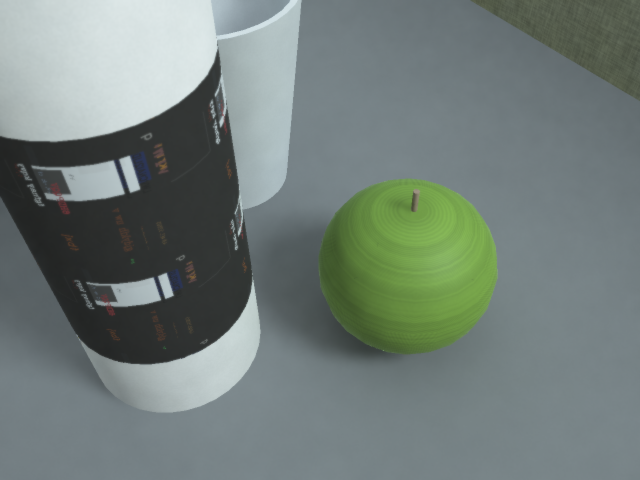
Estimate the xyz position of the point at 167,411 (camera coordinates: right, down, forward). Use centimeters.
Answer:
(-6.4, 7.2, 27.6)

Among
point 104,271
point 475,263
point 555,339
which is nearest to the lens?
point 104,271

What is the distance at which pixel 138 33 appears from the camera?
0.15 metres

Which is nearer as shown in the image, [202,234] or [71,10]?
[71,10]

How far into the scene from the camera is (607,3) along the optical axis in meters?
0.52

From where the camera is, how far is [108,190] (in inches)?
7.02

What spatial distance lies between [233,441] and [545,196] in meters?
0.21

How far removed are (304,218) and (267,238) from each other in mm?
24

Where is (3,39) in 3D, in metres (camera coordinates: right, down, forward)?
(-0.069, -0.043, 0.142)

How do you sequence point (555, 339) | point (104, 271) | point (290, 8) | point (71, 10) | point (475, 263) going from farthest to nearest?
1. point (555, 339)
2. point (290, 8)
3. point (475, 263)
4. point (104, 271)
5. point (71, 10)

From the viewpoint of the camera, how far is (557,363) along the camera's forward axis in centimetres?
29.0

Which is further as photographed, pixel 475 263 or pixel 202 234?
pixel 475 263

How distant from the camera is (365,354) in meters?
0.29

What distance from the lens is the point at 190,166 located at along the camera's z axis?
0.19 metres

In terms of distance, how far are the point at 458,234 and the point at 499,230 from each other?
9.8cm

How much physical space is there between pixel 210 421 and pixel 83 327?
70 millimetres

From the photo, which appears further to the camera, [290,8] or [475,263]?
[290,8]

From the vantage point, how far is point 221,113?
7.78 inches

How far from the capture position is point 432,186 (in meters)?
0.27

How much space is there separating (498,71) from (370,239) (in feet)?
0.77

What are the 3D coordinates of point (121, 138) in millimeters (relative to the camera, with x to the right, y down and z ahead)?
(-51, -26, 168)

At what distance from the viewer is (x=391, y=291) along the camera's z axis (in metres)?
0.25

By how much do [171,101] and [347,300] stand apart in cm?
11.7
